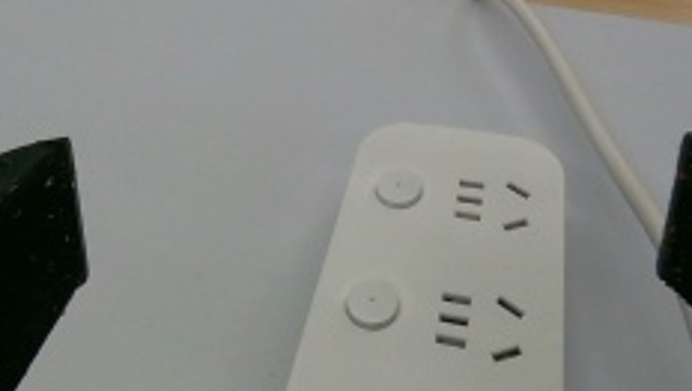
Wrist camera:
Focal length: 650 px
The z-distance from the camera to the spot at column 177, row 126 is 275 mm.
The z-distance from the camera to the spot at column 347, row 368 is 169 mm.
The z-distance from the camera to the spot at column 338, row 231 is 198 mm.
